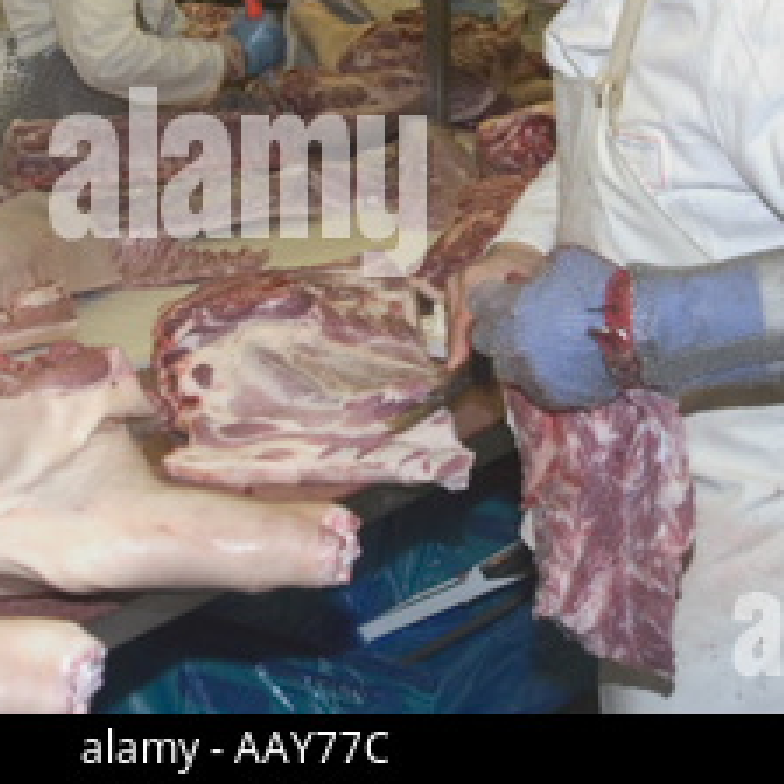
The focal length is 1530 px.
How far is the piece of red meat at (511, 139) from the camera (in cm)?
408.2
